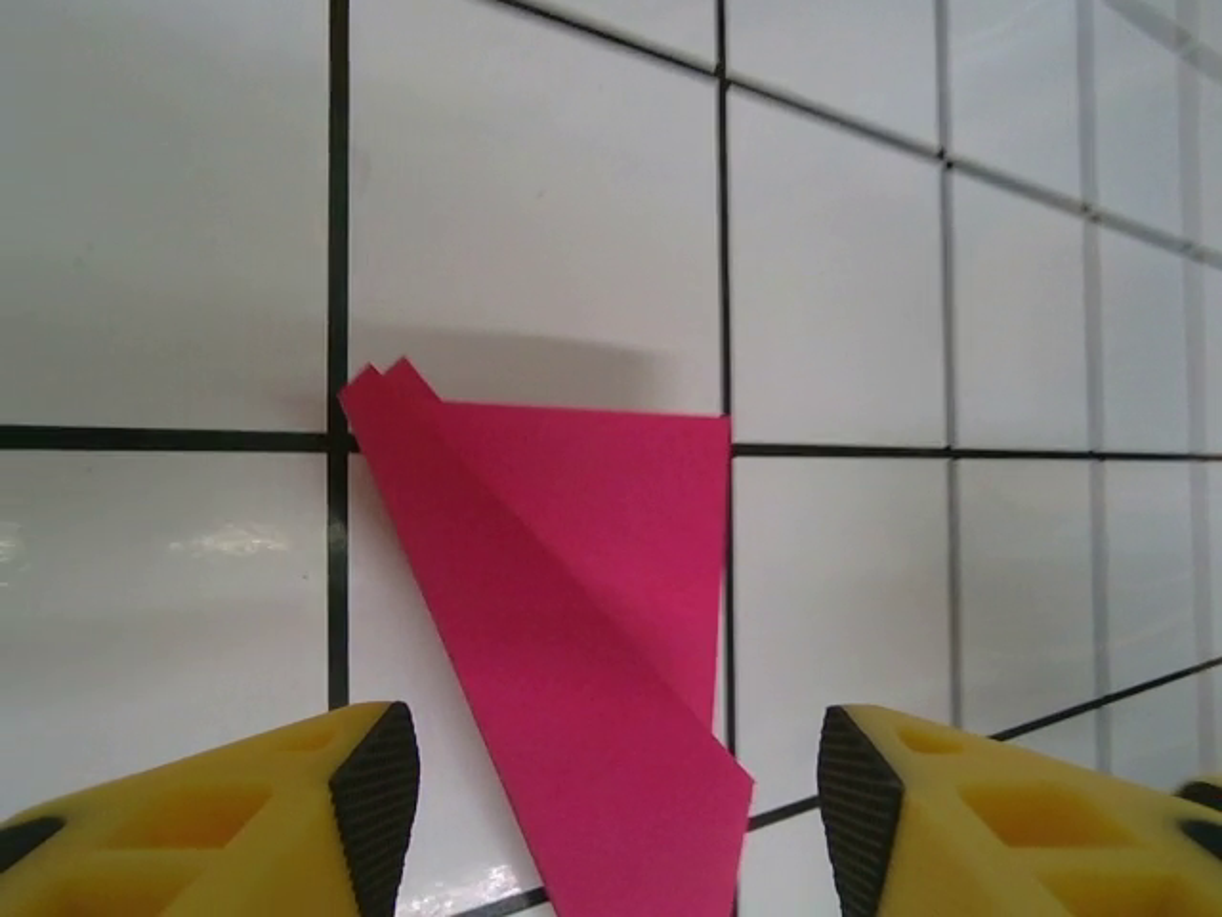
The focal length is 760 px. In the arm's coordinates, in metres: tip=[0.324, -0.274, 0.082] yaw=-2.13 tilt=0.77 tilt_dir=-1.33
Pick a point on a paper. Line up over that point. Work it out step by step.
Paper: at (562, 533)
Spot straight below the gripper: (415, 648)
Gap right in the image: about 0.026 m
Gap up in the image: about 0.023 m
Image right, in the arm's axes = (cos(yaw), sin(yaw)) = (cos(-2.13), sin(-2.13)) = (-0.531, -0.848)
Image up, in the arm's axes = (-sin(yaw), cos(yaw)) = (0.848, -0.531)
Move = gap right * image right + gap up * image up = 0.026 * (-0.531, -0.848) + 0.023 * (0.848, -0.531) = (0.006, -0.034) m
New position = tip + move = (0.324, -0.274) + (0.006, -0.034) = (0.330, -0.308) m
Distance to move = sqrt(0.006^2 + (-0.034)^2) = 0.035 m
Lined up before moving (within 0.02 m)? 0.035 >= 0.02, so no
